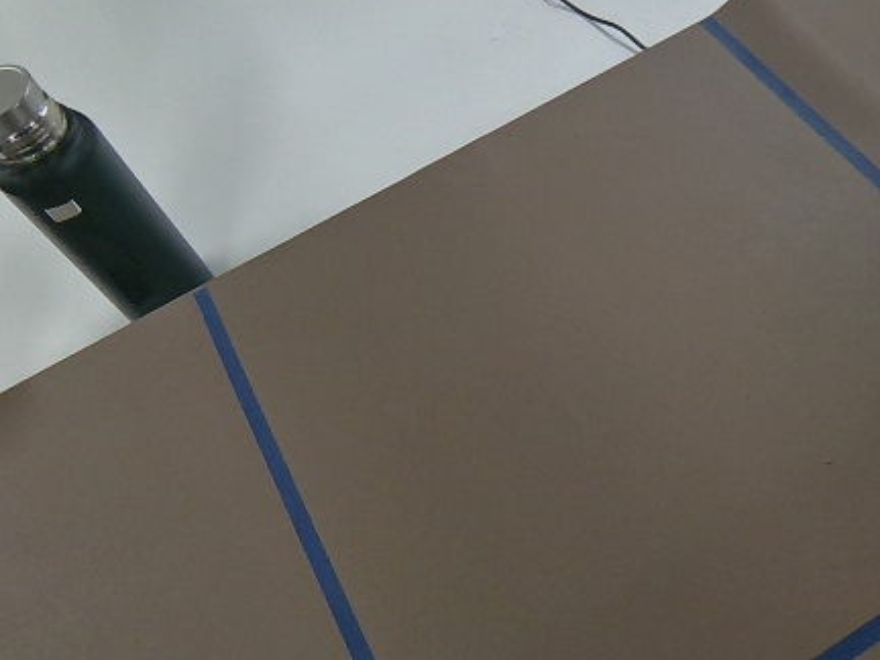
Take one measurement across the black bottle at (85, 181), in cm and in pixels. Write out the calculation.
Actual size ≈ 6.6 cm
Endpoints: (37, 228), (114, 155)
Size in pixels = √((114 − 37)² + (228 − 155)²) = 106 px
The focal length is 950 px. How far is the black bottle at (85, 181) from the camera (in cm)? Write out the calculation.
Depth = focal length × actual size ÷ size in pixels = 950 × 6.6 ÷ 106 = 59.2 cm
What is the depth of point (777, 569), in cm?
47.8
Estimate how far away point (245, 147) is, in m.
0.84
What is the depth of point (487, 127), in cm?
80.8
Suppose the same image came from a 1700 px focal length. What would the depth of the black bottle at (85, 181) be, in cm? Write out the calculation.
Depth = focal length × actual size ÷ size in pixels = 1700 × 6.6 ÷ 106 = 105.8 cm
